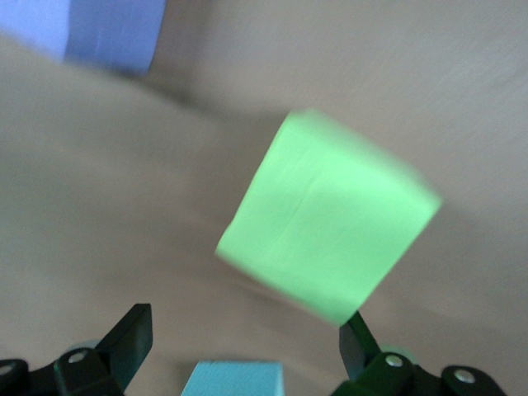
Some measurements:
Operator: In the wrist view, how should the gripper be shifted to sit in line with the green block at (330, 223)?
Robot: Right: 3.3 cm, then up: 5.9 cm.
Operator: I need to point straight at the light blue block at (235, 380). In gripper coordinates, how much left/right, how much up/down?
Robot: Left: 0.9 cm, then down: 5.5 cm.
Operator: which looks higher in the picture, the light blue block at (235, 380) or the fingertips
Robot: The fingertips.
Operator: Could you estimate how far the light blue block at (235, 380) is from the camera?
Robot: Approximately 20.2 cm.
